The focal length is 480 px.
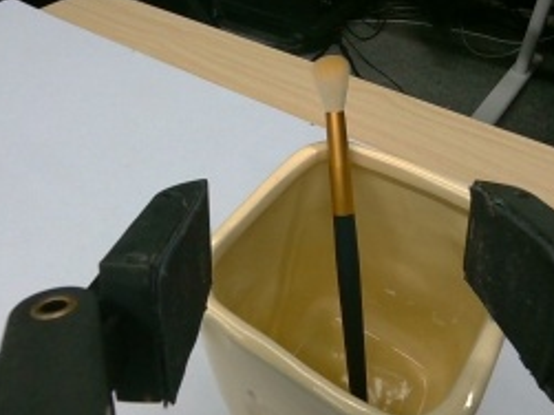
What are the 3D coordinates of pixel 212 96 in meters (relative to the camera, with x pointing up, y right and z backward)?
(0.090, -0.051, -0.387)

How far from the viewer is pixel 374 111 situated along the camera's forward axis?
39.7 centimetres

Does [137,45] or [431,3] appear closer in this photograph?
[137,45]

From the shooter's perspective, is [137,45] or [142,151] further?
[137,45]

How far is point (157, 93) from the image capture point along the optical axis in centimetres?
39.4

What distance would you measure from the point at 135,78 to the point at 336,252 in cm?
30.9

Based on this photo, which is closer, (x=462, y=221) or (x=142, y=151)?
(x=462, y=221)

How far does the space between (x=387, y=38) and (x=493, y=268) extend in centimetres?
179.0

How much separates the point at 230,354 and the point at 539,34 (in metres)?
1.605

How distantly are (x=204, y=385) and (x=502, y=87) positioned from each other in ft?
4.829

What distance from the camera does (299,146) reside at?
1.110ft

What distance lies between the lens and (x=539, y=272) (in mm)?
74

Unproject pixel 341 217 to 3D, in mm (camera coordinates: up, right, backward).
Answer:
(-3, 22, -165)

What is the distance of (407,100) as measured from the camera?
0.409m

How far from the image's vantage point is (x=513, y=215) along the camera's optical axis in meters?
0.082

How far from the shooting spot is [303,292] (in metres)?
0.207

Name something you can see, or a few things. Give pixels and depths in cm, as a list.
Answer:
- cream cup [407,385]: 21.4 cm
- makeup brush [341,241]: 16.6 cm

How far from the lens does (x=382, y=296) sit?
21.1 cm
